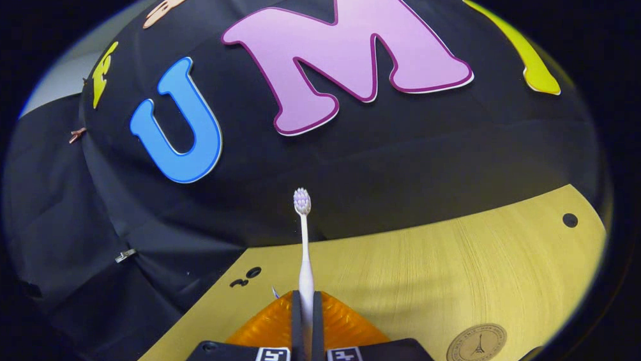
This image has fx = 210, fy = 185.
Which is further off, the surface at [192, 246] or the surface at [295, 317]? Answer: surface at [192, 246]
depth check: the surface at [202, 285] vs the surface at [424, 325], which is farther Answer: surface at [202, 285]
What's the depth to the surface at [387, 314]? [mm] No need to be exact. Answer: 256
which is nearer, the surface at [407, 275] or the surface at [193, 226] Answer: surface at [407, 275]
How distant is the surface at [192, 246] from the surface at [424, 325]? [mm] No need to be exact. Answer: 740
